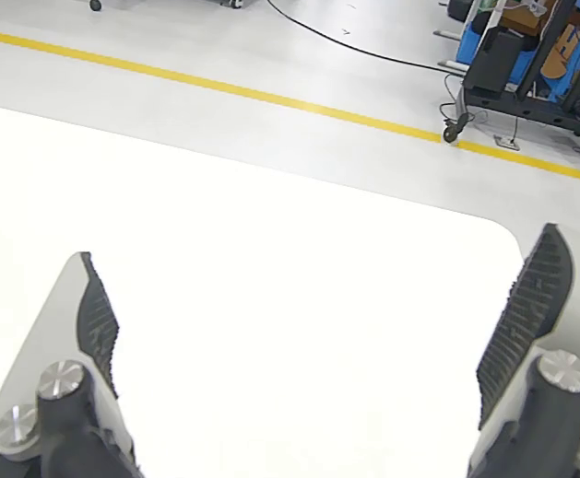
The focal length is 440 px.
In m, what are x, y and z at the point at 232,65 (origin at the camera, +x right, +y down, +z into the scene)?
(-0.275, -0.897, 2.216)

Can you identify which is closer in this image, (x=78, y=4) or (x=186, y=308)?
(x=186, y=308)

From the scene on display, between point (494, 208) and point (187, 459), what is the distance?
1.737 meters

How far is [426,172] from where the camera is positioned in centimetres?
184.3

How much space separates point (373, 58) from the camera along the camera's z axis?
102.39 inches

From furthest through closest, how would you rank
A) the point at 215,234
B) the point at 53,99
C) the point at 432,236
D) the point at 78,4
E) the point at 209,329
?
the point at 78,4
the point at 53,99
the point at 432,236
the point at 215,234
the point at 209,329

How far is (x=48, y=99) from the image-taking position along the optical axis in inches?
68.17

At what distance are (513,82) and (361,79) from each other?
2.865ft

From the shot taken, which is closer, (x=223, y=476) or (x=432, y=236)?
(x=223, y=476)

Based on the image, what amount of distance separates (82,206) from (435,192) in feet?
5.135

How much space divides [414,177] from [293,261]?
4.963ft

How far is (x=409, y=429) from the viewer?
311 millimetres

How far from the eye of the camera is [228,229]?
41.5 centimetres

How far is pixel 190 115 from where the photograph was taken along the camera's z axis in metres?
1.838

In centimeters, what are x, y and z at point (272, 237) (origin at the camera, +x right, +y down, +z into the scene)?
(-1.3, -0.4, 41.8)

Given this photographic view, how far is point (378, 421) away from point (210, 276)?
0.563 ft

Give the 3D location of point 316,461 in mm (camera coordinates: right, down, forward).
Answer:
(19, 143, 285)

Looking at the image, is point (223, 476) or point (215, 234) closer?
point (223, 476)

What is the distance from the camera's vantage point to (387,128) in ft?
6.688

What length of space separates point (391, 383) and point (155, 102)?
1798 mm

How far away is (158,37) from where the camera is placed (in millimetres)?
2299

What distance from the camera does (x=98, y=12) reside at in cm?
240.4

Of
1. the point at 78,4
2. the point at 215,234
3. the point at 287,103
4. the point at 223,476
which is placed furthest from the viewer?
the point at 78,4
